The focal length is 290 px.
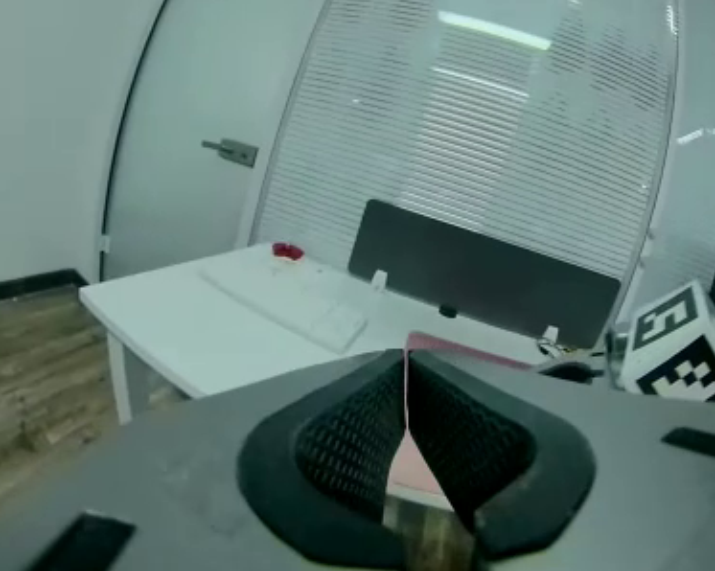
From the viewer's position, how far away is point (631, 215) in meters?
0.623

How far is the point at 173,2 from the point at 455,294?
1.678m

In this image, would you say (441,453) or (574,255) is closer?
(441,453)

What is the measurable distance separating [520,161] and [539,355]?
53.4 cm

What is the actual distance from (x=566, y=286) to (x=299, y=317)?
2.271 feet

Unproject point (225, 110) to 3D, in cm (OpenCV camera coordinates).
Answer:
(-49.1, -59.0, 86.7)

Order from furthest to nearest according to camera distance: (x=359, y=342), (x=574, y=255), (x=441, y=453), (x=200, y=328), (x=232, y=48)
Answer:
(x=232, y=48) → (x=574, y=255) → (x=359, y=342) → (x=200, y=328) → (x=441, y=453)

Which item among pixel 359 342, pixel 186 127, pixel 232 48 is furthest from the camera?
pixel 186 127

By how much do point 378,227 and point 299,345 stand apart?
1.375 feet

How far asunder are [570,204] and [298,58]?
953mm

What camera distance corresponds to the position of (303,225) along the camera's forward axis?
2.947 feet

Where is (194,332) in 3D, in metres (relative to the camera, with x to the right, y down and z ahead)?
(-0.250, 0.080, 0.439)

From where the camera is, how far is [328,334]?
0.515 metres

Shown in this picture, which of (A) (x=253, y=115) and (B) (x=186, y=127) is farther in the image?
(B) (x=186, y=127)

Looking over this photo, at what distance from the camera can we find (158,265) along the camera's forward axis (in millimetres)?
1146

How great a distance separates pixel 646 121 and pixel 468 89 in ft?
1.927

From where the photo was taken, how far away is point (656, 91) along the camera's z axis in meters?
0.474

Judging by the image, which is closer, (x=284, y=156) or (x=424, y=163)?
(x=424, y=163)

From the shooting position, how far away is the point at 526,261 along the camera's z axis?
705 mm

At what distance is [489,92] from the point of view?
0.639 meters

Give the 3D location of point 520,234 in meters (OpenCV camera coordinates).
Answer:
(0.460, -0.128, 0.734)

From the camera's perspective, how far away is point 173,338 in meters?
0.411

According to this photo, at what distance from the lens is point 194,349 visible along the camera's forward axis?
1.336ft
